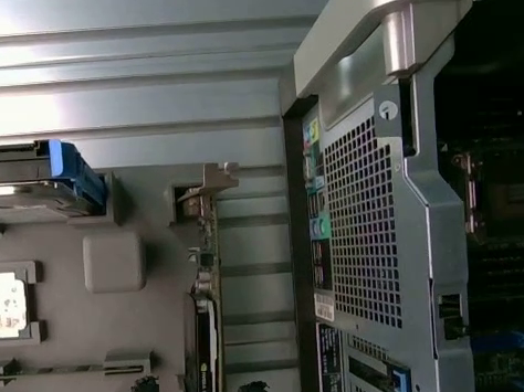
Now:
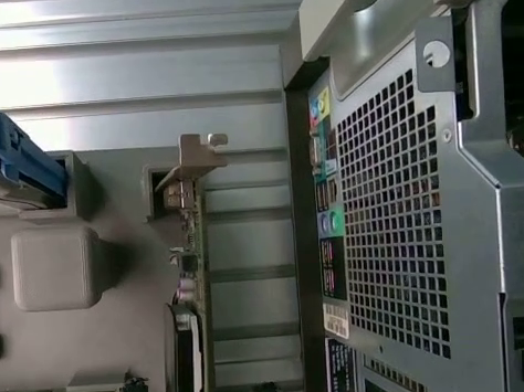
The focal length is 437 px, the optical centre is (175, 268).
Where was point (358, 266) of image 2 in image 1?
[341, 262]
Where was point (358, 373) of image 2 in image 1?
[343, 352]
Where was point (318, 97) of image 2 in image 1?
[310, 124]
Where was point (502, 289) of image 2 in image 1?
[430, 276]
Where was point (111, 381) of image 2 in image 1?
[139, 357]
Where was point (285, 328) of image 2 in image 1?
[284, 315]
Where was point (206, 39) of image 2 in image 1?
[217, 73]
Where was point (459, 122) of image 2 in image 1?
[405, 158]
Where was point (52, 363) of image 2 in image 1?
[89, 344]
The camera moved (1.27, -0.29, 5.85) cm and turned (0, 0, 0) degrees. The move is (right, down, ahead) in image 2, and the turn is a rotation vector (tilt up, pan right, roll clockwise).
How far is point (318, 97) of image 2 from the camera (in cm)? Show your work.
In image 1: (310, 124)
Lens distortion: small
Corrected for the turn = (310, 124) rotated by (0, 0, 0) degrees = (310, 124)
Shift in y = 124 - 97 = 27 px
Pixels from centre = 124 - 268 = -144 px
Depth = (focal length * move down - pixels from centre * move ahead) / shift = (437 * (-0.29) - (-144) * 5.85) / 27 = (-126.73 - (-842.4)) / 27 = 715.67 / 27 = 26.5 cm
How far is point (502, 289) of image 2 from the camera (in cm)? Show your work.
In image 1: (430, 276)
Lens distortion: small
Corrected for the turn = (430, 276) rotated by (0, 0, 0) degrees = (430, 276)
Shift in x = 430 - 502 = -72 px
Pixels from centre = 430 - 175 = 255 px
Depth = (focal length * move right - pixels from centre * move ahead) / shift = (437 * 1.27 - 255 * 5.85) / (-72) = (554.99 - 1491.75) / (-72) = -936.76 / (-72) = 13.0 cm
